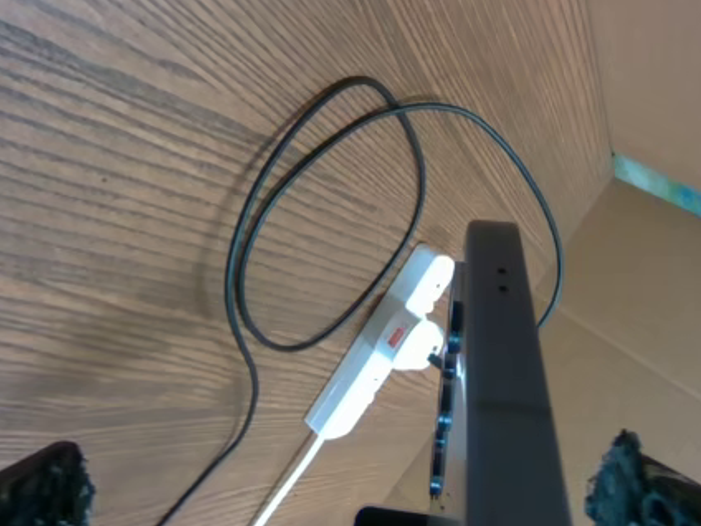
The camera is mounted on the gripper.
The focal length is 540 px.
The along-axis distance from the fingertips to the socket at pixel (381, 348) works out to 33.1 centimeters.
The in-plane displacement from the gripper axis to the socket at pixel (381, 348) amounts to 2.6 centimeters right and 19.0 centimeters down.
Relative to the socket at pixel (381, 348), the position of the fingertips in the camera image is lower.
